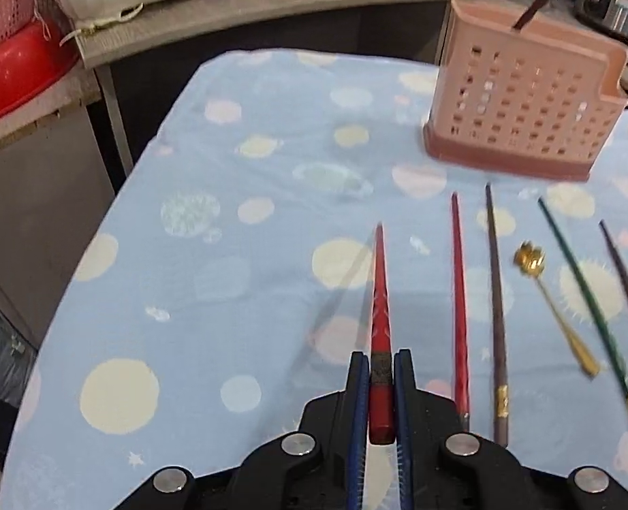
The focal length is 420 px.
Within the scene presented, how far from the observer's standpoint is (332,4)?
0.61 m

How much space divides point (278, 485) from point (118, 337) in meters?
0.24

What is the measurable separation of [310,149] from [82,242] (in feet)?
1.70

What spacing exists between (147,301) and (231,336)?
0.07 m

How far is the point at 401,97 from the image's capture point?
0.45 metres

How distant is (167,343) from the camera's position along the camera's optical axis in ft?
0.85

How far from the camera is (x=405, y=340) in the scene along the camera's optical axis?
0.858 feet

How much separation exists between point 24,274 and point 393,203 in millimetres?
673

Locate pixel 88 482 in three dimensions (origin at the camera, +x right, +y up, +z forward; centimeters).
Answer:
(-13.8, -13.0, 19.3)

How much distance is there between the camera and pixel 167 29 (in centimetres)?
49.7

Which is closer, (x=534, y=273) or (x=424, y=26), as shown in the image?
(x=534, y=273)

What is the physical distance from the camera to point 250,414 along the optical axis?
0.23 m

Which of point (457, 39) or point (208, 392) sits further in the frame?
point (457, 39)

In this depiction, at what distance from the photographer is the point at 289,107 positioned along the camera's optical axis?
1.421ft

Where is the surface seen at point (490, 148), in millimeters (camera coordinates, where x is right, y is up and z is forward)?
(166, 104, 366)

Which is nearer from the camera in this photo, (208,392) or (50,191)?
(208,392)

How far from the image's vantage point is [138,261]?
0.999 feet
